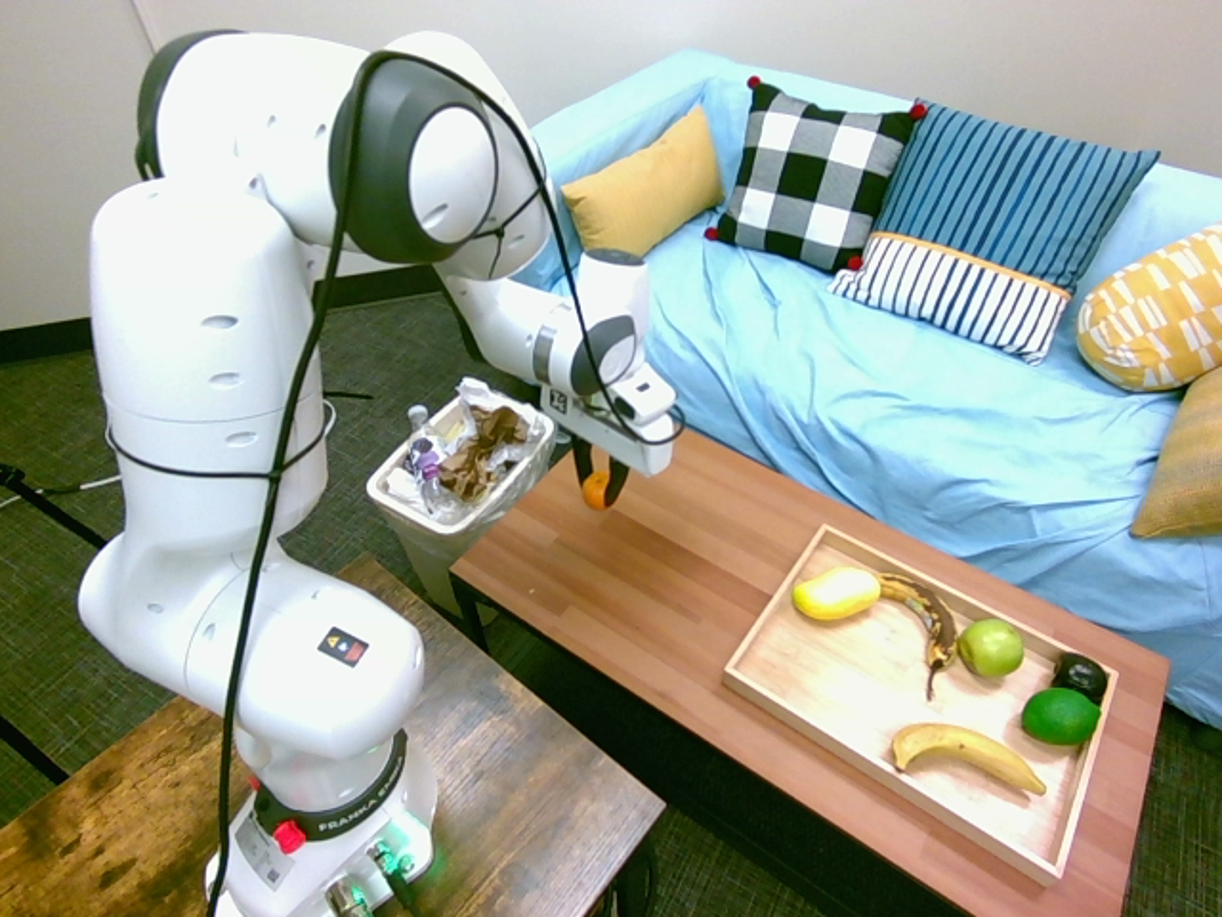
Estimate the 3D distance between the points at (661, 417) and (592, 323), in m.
0.18
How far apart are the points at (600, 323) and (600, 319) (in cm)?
0.5
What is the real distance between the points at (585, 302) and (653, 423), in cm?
18.0
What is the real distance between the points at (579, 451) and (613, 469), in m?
0.06
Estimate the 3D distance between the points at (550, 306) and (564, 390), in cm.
9.0
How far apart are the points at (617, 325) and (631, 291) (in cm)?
5.1
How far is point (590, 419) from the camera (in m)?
0.98
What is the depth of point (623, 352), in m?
0.81
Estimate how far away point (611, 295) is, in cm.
81.9
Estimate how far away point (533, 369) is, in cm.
81.4
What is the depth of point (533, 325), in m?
0.81
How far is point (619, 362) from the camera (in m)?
0.81
